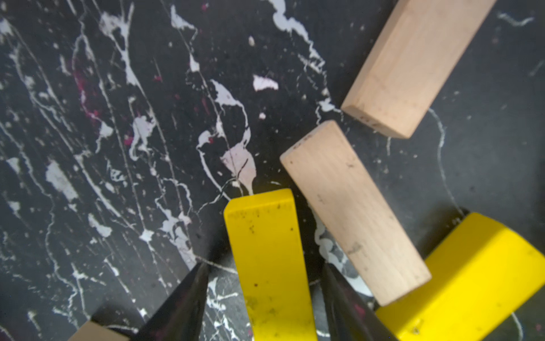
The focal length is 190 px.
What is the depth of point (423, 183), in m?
0.087
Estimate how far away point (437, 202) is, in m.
0.088
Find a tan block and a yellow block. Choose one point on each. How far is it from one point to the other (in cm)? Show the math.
Tan block: at (354, 218), depth ≈ 7.4 cm
Yellow block: at (262, 224), depth ≈ 7.2 cm
Offset in the image plane ≈ 3.6 cm
Depth offset = 7.4 − 7.2 = 0.2 cm
Total distance = √(offset in the image plane² + depth offset²) = √(3.6² + 0.2²) = 3.6 cm
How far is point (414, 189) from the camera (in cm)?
8.7
